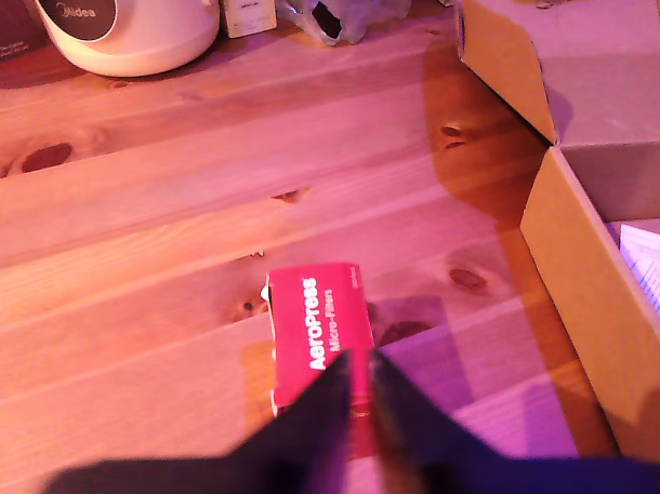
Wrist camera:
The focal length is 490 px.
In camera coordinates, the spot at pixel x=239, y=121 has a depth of 40.9 centimetres.
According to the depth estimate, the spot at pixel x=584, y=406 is 24.3 centimetres from the camera.
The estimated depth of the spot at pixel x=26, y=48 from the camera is 47.8 centimetres.
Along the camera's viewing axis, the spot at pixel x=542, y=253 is 29.2 centimetres out.
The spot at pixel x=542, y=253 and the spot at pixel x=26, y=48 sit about 49.7 centimetres from each other.
